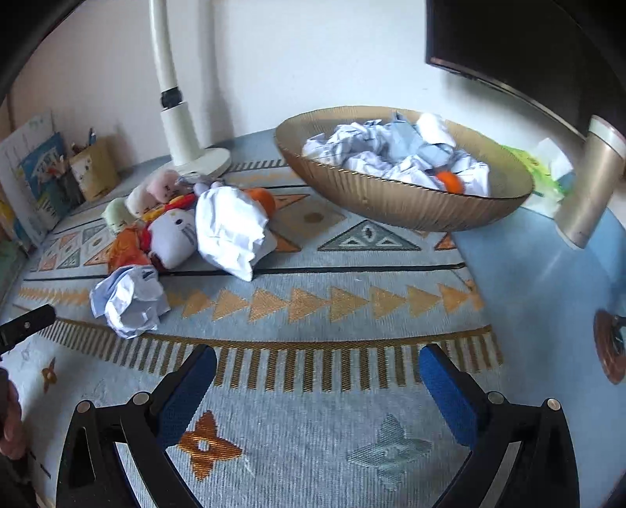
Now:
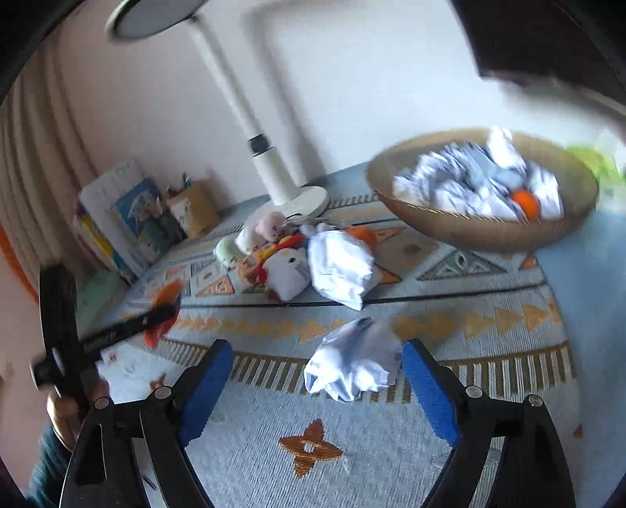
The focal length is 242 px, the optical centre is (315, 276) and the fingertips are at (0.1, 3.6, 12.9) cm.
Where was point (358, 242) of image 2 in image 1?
[251, 202]
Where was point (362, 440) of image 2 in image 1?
[262, 436]
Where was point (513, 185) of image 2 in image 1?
[438, 163]
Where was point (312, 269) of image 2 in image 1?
[198, 231]
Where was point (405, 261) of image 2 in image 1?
[305, 229]
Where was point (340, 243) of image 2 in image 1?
[230, 201]
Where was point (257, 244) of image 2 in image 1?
[147, 206]
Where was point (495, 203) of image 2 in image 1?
[415, 174]
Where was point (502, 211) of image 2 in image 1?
[423, 182]
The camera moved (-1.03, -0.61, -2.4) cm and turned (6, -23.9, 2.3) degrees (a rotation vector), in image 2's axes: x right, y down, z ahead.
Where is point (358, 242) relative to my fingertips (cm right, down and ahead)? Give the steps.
Match in image 1: (251, 202)
Lens distortion: too large to triangulate
Estimated depth ≈ 17.6 cm
Right of the camera = (x − centre x) × depth ÷ focal length = (358 − 315) × 17.6 ÷ 242 = 3.1 cm
Down from the camera = (y − centre y) × depth ÷ focal length = (242 − 276) × 17.6 ÷ 242 = -2.5 cm
From the fingertips = (right, down, depth) − fingertips = (3.1, -2.5, 17.6) − (0.1, 3.6, 12.9) = (3.0, -6.1, 4.7) cm
Between the fingers? no
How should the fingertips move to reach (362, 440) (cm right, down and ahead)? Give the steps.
Match in image 1: (262, 436)
Lens distortion: too large to triangulate
Estimated depth ≈ 11.8 cm
Right of the camera ≈ 2.8 cm
Down from the camera ≈ 9.8 cm
From the fingertips = (right, down, depth) − fingertips = (2.8, 9.8, 11.8) − (0.1, 3.6, 12.9) = (2.7, 6.2, -1.1) cm
Between the fingers? no
